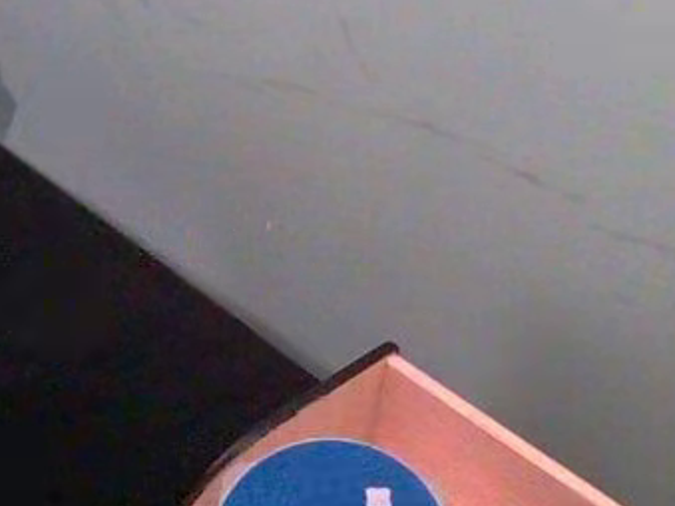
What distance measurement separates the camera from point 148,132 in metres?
0.521

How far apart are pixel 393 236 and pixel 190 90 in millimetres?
162

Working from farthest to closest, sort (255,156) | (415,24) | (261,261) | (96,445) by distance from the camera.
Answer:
(261,261) → (255,156) → (96,445) → (415,24)

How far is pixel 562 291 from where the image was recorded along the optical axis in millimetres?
344

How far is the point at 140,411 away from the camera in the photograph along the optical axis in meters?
0.446

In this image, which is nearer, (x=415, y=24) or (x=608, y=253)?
(x=608, y=253)

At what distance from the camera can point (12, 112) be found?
2.145 ft

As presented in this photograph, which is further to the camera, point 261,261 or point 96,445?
point 261,261

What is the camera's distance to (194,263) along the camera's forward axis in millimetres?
547

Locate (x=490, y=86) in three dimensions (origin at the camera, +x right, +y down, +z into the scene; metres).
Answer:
(0.063, -0.068, 0.330)

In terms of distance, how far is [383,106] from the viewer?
374 mm

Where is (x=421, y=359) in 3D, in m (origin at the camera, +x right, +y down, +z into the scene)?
(0.045, 0.058, 0.423)

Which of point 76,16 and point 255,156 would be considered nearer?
point 255,156

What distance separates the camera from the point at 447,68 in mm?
342

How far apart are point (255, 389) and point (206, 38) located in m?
0.206

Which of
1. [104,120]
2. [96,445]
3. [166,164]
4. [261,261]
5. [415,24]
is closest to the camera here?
[415,24]

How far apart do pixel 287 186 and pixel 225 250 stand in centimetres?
9.0

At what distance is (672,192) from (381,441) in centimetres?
14.5

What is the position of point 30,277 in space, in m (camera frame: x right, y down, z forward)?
(-0.215, 0.017, 0.539)

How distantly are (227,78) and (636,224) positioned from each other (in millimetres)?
239

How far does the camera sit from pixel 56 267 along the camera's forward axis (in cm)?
55.0

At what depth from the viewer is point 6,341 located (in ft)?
1.585

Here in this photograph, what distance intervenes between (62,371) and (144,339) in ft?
0.182
